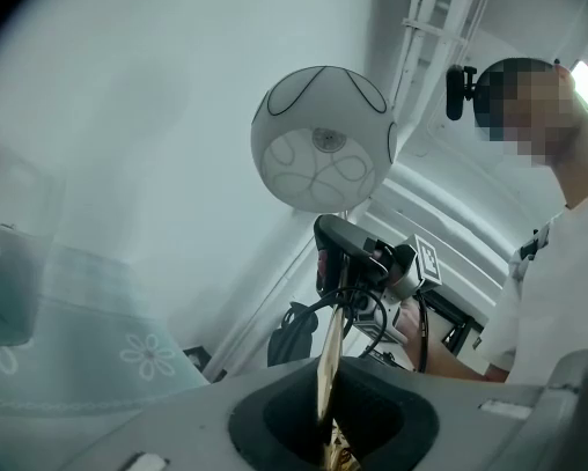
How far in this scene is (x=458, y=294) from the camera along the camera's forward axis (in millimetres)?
1201

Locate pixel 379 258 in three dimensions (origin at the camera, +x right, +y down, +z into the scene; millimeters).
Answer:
(110, 29, 208)

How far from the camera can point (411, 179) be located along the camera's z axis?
3.680 feet

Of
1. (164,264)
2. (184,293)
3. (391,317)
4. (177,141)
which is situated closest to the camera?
(391,317)

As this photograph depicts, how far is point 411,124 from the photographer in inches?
49.21

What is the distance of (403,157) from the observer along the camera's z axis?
61.15 inches

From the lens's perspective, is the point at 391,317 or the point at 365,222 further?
the point at 365,222

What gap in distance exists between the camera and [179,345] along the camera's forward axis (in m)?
1.156

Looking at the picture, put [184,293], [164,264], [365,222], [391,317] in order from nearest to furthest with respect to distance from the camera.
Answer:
[391,317] < [164,264] < [184,293] < [365,222]

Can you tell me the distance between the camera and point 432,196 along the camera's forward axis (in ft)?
3.537

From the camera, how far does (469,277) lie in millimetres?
1164

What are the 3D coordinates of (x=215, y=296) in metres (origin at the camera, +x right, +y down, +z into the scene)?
(-0.639, 0.477, 1.309)

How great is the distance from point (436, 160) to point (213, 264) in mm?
2297

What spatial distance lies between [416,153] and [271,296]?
1.986 metres

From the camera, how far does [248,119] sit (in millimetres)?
780

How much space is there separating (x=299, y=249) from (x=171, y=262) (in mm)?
848

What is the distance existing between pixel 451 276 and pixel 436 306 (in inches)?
16.81

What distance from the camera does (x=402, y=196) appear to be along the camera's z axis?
1185 millimetres

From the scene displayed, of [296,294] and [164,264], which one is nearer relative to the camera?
[164,264]

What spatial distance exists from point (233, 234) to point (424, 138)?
6.922ft

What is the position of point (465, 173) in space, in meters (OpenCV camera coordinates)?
(1.810, -0.756, 1.342)

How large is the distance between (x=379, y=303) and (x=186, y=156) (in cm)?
82.4
